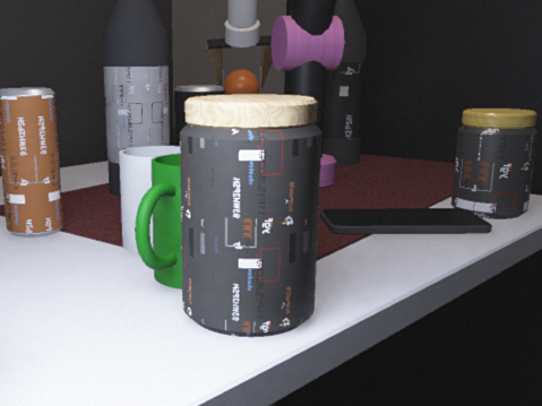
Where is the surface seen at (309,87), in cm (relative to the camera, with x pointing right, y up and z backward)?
(4.5, 13.9, -79.9)

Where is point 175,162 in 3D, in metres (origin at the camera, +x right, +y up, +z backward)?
(-0.073, 0.031, -0.496)

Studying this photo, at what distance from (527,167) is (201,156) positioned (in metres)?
0.433

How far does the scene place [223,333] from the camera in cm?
39.2

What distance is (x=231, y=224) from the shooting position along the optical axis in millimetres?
371

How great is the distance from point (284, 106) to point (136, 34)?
16.04 inches

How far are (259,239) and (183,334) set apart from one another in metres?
0.078

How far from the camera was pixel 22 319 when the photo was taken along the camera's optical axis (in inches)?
15.92

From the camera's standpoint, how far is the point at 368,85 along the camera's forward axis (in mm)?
1246

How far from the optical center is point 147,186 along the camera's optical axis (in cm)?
52.3

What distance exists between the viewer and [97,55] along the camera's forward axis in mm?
1067

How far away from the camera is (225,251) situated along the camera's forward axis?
0.375 metres

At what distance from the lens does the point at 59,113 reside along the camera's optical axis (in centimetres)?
102.6
